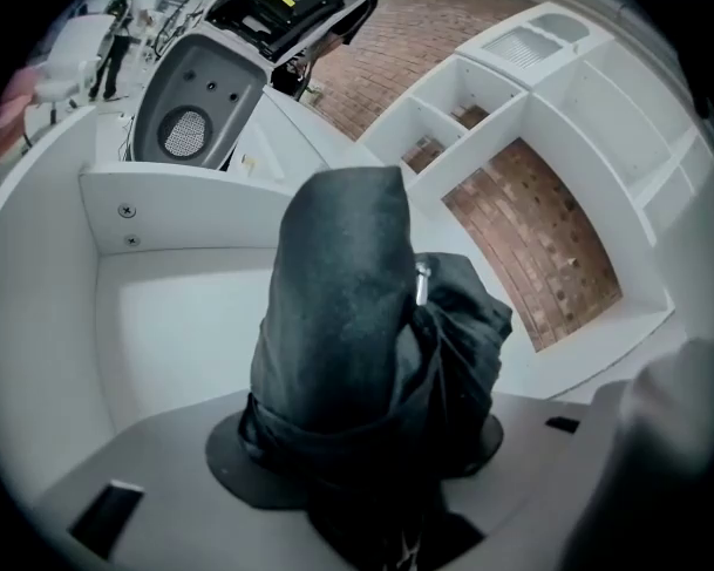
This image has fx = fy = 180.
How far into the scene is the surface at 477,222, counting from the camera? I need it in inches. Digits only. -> 23.5
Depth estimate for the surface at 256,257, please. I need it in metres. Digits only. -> 0.175
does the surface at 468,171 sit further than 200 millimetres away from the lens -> Yes.
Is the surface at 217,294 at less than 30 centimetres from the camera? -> Yes.
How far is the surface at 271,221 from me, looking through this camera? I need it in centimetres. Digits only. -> 16.2
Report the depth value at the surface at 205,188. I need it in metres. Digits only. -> 0.095
